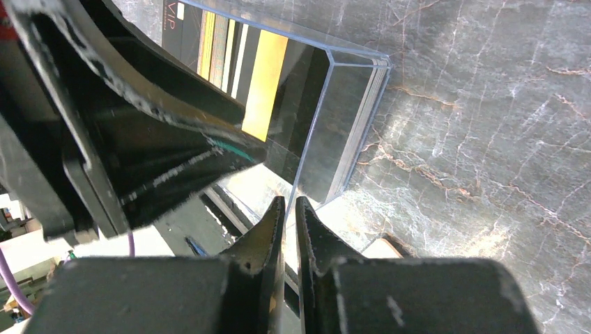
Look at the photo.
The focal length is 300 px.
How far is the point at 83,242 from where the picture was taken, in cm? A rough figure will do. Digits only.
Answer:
12
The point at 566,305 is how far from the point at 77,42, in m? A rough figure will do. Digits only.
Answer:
0.21
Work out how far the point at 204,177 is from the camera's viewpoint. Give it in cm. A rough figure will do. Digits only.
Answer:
15
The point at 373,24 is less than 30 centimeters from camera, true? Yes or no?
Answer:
yes
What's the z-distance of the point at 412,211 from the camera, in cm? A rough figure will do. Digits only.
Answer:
17
